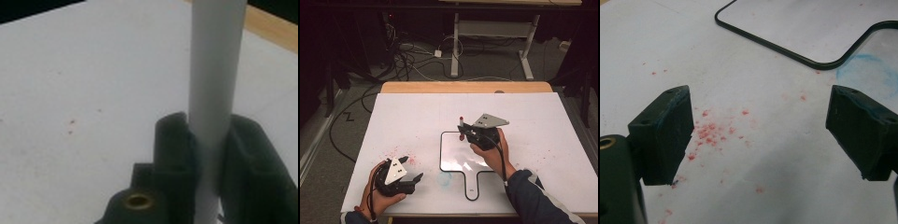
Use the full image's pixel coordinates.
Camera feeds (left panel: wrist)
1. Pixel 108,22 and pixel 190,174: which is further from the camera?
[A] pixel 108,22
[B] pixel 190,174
A
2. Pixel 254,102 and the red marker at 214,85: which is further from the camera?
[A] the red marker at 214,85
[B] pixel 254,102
B
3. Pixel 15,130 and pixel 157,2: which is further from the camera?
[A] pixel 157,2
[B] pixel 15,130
A
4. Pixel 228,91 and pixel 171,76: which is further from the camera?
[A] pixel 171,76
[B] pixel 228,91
A
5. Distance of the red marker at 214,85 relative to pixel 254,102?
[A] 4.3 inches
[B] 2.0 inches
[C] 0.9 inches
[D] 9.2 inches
D
